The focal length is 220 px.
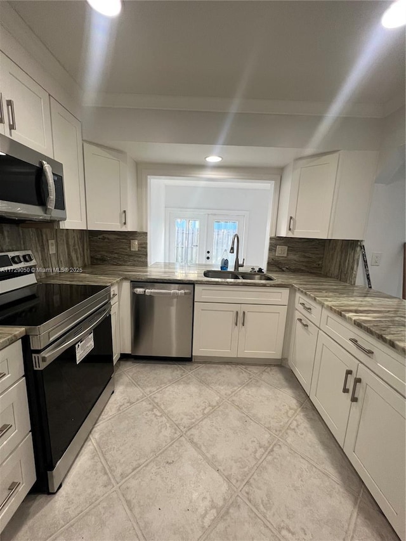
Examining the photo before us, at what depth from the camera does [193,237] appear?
516 cm

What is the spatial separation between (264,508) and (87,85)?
300 cm

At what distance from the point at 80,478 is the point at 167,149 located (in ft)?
7.98

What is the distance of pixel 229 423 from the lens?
155 centimetres

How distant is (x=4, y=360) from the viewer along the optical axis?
85 cm

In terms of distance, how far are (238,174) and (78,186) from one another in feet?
5.41

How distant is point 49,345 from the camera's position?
1.02 metres

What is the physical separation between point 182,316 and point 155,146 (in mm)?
1599

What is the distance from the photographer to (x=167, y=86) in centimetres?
171

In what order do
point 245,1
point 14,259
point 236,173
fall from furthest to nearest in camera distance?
point 236,173
point 14,259
point 245,1

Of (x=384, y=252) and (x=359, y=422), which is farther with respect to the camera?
(x=384, y=252)

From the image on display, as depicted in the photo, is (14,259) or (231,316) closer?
(14,259)

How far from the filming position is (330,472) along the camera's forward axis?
1260 mm

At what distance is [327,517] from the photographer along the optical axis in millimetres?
1059

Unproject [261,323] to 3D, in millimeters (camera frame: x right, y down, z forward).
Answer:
(572, 513, 2137)

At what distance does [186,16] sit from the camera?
3.70 feet

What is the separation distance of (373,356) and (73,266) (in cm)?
252

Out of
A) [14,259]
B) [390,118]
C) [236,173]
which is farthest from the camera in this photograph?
[236,173]

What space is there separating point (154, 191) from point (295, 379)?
3.01 m

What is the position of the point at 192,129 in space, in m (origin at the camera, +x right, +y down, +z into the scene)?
(-0.09, -1.21, 1.88)

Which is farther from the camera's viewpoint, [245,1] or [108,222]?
[108,222]

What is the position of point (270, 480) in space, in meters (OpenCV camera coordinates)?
(0.37, 1.16, 1.21)

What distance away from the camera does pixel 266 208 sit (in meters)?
5.04
